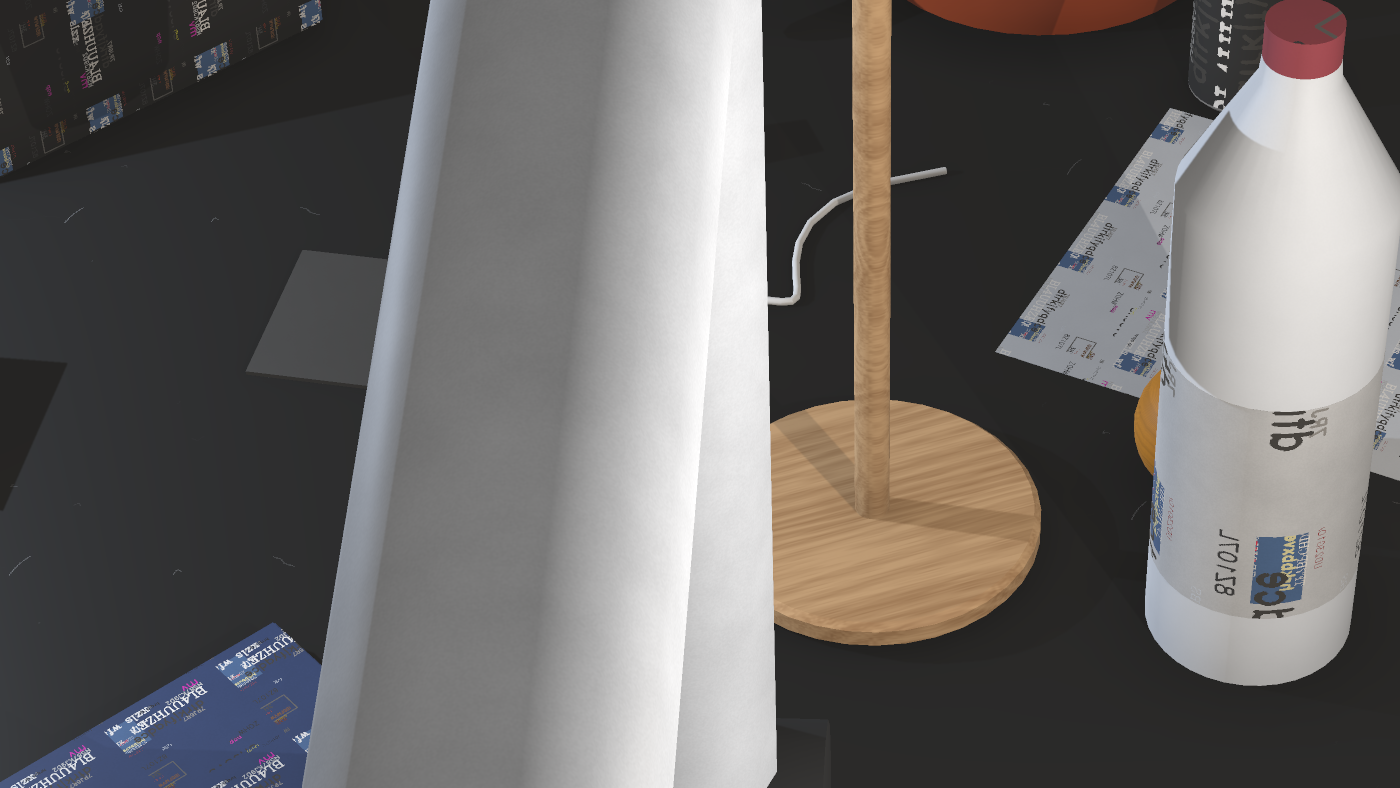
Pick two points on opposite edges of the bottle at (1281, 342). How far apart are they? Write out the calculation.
Physical span: about 8.6 cm
Edges: (1164, 334), (1384, 350)
Span in pixels = sqrt((1384 - 1164)^2 + (350 - 334)^2) = 221 px
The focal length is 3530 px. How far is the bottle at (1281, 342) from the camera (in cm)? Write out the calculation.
Depth = focal length * physical span / span in pixels = 3530 * 8.6 / 221 = 137.4 cm
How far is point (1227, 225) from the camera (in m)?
1.339
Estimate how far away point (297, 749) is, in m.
1.461
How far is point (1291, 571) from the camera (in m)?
1.442
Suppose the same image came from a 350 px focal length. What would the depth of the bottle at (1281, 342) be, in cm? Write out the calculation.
Depth = focal length * physical span / span in pixels = 350 * 8.6 / 221 = 13.6 cm
